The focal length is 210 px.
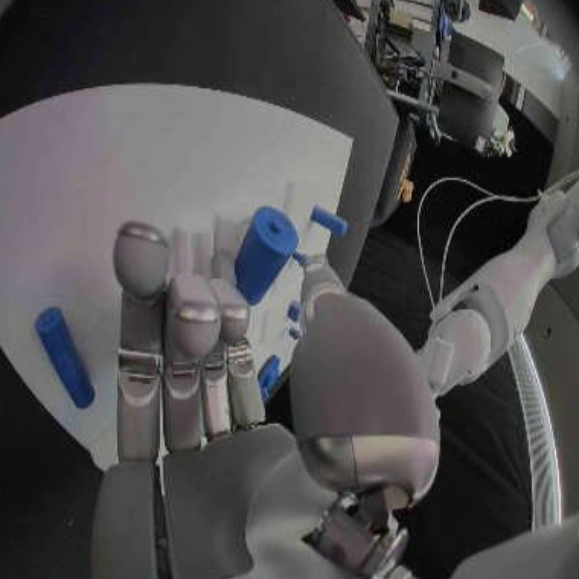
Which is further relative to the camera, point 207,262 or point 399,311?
point 399,311

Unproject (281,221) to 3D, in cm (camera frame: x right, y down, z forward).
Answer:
(-0.5, -3.8, 13.9)

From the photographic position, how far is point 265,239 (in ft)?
0.408

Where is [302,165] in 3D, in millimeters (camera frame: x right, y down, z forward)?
(14, -95, 183)

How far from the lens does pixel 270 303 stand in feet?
0.782

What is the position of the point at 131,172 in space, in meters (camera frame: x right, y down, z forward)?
(-0.071, -0.045, 0.071)

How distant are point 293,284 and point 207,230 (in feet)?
0.534

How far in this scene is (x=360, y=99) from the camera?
239 mm

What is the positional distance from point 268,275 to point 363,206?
1.400 ft

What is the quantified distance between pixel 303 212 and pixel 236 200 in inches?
3.94

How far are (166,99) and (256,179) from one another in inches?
3.13

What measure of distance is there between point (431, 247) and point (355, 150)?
10.111 ft

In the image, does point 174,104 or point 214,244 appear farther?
point 214,244

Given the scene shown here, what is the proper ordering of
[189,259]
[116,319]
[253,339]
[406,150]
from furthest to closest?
[406,150]
[253,339]
[189,259]
[116,319]

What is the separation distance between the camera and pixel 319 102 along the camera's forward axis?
0.170 metres

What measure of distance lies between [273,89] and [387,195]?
4.855 ft

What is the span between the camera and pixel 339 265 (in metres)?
0.493

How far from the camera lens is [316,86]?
0.156m

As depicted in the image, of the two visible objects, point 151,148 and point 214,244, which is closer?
point 151,148

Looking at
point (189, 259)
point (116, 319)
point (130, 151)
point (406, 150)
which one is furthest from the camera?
point (406, 150)

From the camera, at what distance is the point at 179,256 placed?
0.112 m

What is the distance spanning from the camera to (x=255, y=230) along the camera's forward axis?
12.5 cm

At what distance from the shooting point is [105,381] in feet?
0.294
